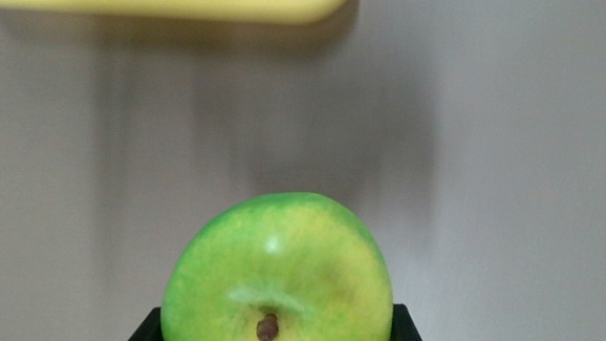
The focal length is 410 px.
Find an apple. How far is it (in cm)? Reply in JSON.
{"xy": [277, 303], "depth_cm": 11.7}
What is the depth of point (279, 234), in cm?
11.8
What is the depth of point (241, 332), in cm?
11.8
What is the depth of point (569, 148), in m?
0.233
